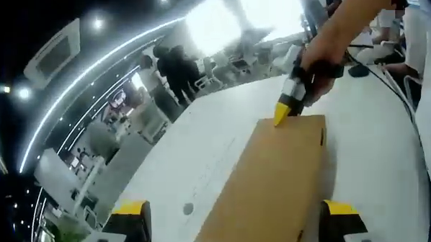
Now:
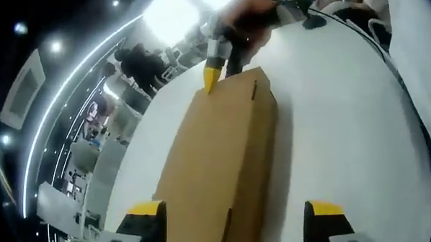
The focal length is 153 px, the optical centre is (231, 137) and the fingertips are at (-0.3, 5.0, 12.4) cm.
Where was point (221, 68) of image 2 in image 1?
[291, 107]
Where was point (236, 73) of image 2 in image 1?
[298, 112]
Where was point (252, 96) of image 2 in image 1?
[321, 142]
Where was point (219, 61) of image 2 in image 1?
[291, 100]
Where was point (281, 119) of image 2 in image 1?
[327, 157]
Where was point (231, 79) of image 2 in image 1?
[299, 119]
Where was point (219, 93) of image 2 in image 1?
[287, 130]
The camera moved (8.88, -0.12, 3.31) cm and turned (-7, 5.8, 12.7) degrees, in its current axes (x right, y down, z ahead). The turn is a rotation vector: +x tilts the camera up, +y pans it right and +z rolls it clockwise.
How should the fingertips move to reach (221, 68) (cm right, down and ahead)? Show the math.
In image 1: (291, 107)
Lens distortion: too large to triangulate
Depth by eye ≈ 25.3 cm
Right of the camera ≈ -1.8 cm
Down from the camera ≈ -12.3 cm
Offset = (right, down, depth) - fingertips = (-1.8, -12.3, 25.3) - (-0.3, 5.0, 12.4) = (-1.5, -17.3, 12.9) cm
Between the fingers? no
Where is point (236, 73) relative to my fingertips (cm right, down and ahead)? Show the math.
In image 1: (298, 112)
Lens distortion: too large to triangulate
Depth by eye ≈ 28.4 cm
Right of the camera ≈ 0.8 cm
Down from the camera ≈ -12.8 cm
Offset = (right, down, depth) - fingertips = (0.8, -12.8, 28.4) - (-0.3, 5.0, 12.4) = (1.1, -17.8, 16.0) cm
Between the fingers? no
